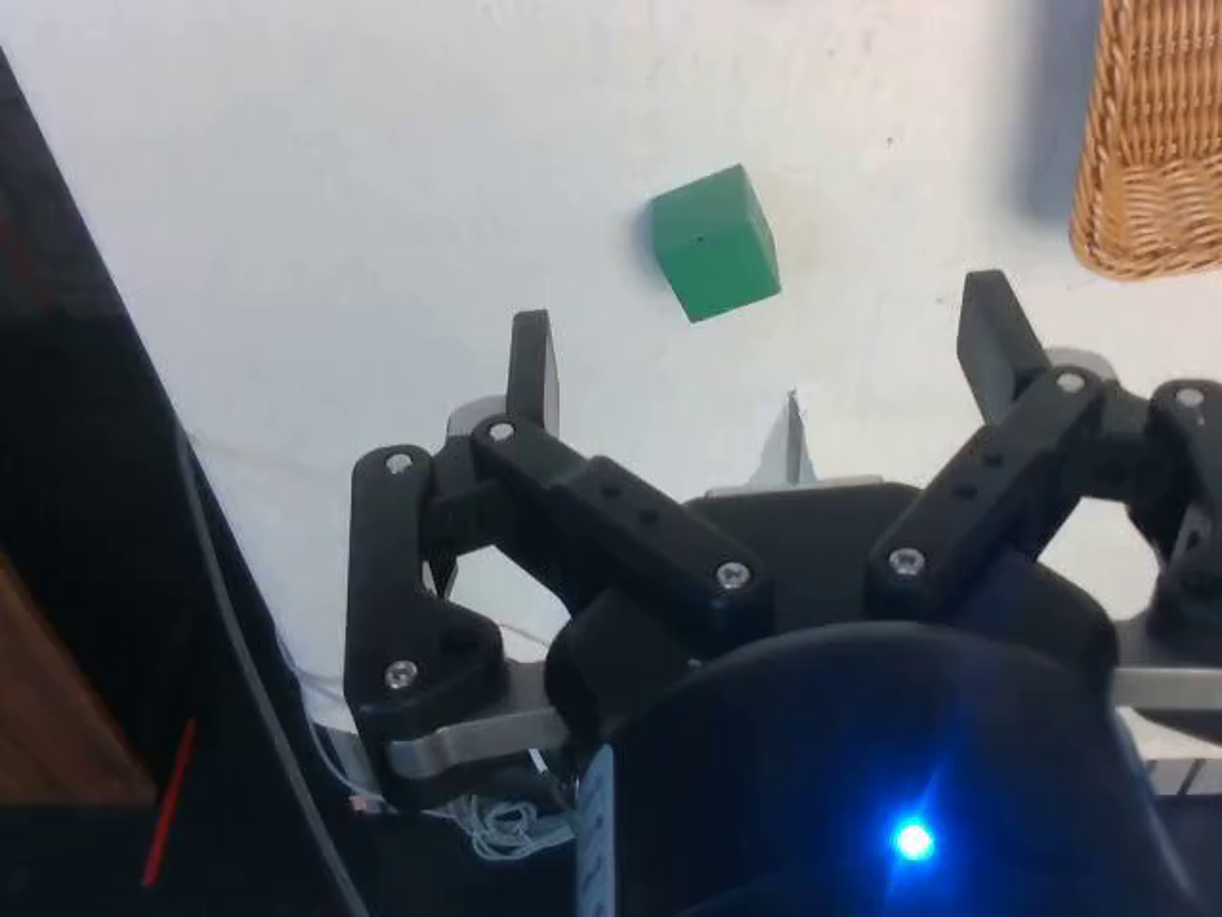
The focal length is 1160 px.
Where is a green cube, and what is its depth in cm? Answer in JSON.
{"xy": [716, 241], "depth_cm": 56.3}
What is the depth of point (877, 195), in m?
0.601
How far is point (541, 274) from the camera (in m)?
0.641
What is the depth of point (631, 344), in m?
0.677
